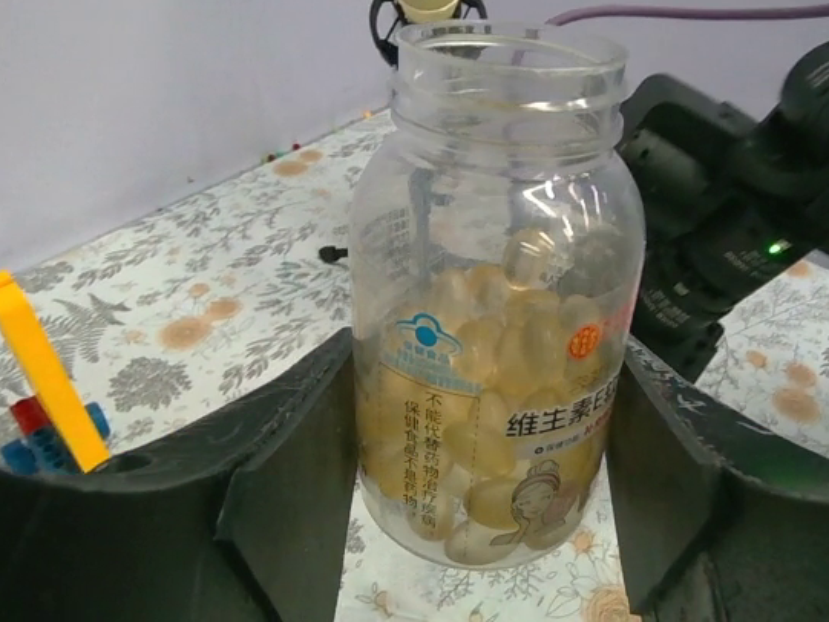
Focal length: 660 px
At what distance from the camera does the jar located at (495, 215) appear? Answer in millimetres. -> Somewhere near 94 millimetres.
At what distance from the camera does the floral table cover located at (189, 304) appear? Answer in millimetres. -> Somewhere near 597 millimetres.
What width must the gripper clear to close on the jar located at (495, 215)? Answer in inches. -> I'd estimate 1.8 inches.
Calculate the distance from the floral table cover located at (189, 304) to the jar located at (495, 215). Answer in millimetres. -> It's about 575 millimetres.
